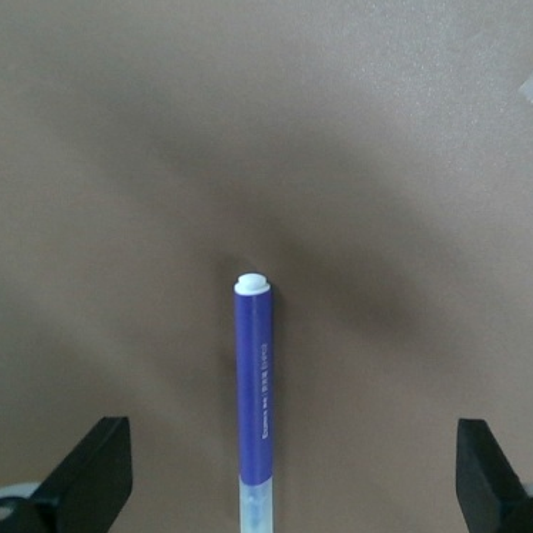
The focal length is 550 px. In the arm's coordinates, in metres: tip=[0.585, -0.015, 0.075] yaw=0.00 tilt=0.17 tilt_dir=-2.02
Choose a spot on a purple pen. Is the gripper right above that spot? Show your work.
Purple pen: pixel (254, 291)
Going straight down, the gripper lands at: (318, 322)
Error right in the image ≈ -0.026 m
Error up in the image ≈ 0.016 m
Image right, in the arm's axes = (cos(yaw), sin(yaw)) = (cos(0.00), sin(0.00)) = (1.000, 0.000)
Image up, in the arm's axes = (-sin(yaw), cos(yaw)) = (0.000, 1.000)
Move = error right × image right + error up × image up = -0.026 × (1.000, 0.000) + 0.016 × (0.000, 1.000) = (-0.026, 0.016) m
New position = tip + move = (0.585, -0.015) + (-0.026, 0.016) = (0.559, 0.001) m
Length of the move = √((-0.026)² + 0.016²) = 0.031 m
Lined up (within 0.02 m)? 0.031 ≥ 0.02, so no
